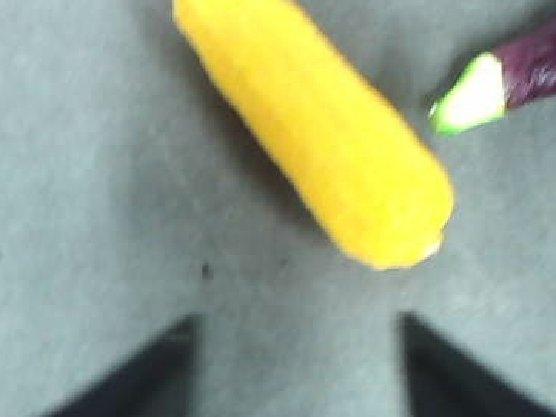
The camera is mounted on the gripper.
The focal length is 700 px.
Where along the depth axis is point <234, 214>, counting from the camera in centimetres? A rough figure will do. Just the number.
26
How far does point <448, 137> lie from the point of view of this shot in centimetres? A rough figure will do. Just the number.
27
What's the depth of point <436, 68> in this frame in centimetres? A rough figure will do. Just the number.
28
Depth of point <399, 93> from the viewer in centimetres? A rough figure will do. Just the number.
28
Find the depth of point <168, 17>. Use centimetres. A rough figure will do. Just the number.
27
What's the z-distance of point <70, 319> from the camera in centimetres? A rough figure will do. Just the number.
25
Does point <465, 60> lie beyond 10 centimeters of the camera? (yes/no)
yes
